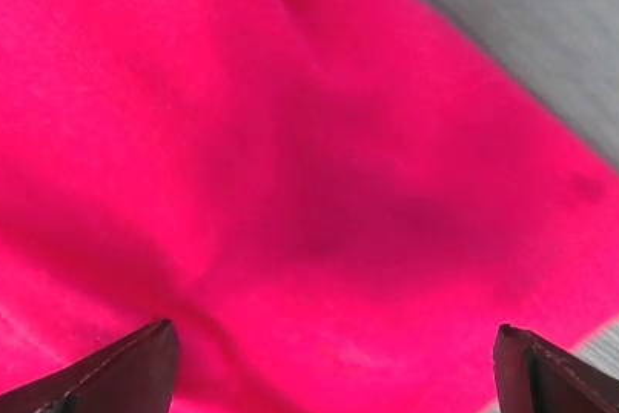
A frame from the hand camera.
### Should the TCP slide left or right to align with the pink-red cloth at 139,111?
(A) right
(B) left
B

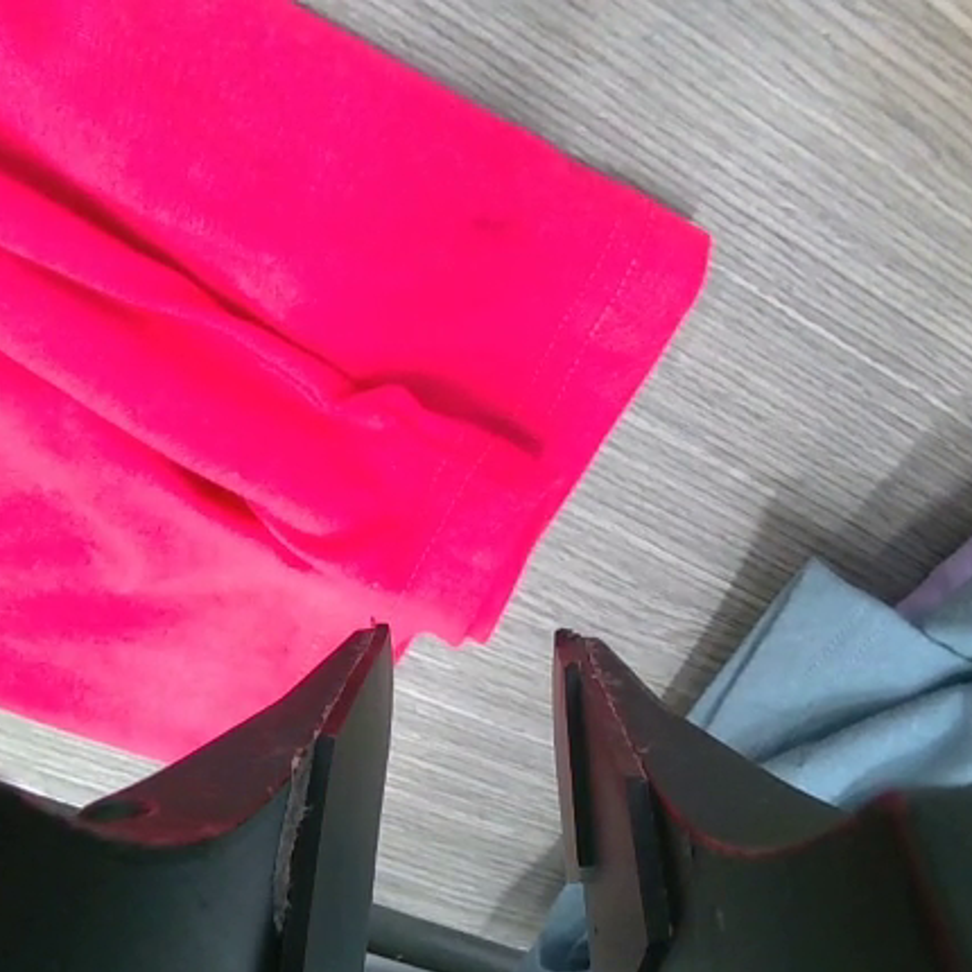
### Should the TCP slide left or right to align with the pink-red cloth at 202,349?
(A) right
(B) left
B

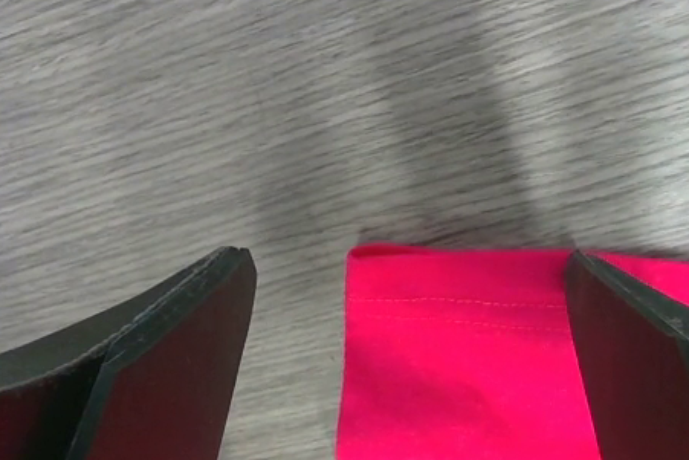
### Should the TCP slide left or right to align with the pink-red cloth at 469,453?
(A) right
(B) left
A

